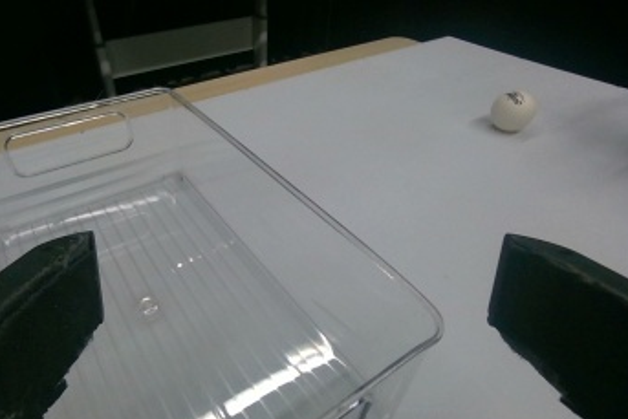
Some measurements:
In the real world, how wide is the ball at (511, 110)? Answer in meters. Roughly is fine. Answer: 0.04
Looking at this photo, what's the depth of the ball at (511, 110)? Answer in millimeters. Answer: 390
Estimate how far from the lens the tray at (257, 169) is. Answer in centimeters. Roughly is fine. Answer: 23
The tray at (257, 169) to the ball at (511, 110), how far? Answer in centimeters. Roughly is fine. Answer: 31
